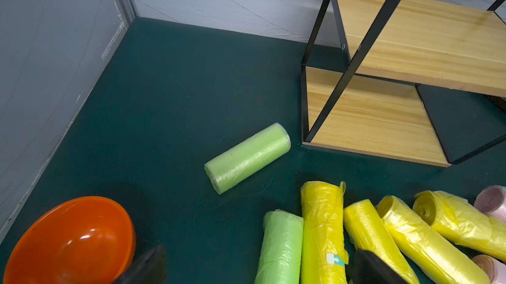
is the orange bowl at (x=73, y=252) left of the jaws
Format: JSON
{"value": true}
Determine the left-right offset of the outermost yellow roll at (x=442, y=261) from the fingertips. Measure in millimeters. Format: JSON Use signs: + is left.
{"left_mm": -233}
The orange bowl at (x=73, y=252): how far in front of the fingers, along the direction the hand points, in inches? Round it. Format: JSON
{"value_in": 4}
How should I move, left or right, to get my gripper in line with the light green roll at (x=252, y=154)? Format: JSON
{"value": "left"}
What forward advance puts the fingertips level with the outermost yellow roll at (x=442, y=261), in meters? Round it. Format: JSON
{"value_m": 0.11}
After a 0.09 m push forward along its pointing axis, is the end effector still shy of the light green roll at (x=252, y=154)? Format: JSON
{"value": true}
